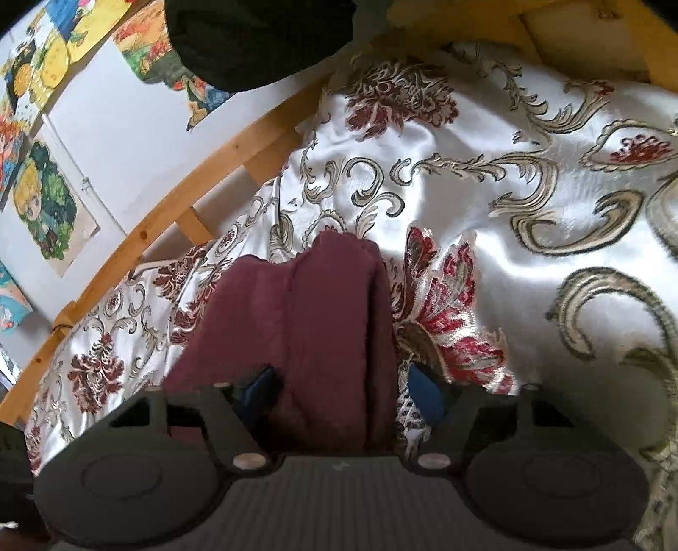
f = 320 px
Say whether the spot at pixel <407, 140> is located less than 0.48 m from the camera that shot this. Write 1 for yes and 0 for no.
1

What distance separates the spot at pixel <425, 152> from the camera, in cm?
The camera is 24 cm from the spot at pixel <425, 152>.

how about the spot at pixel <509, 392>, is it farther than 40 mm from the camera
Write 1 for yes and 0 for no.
1

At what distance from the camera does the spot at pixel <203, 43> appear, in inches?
Depth: 10 in.

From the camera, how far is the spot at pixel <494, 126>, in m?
It's 0.20 m away.

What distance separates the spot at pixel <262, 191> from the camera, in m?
That's 0.51 m.

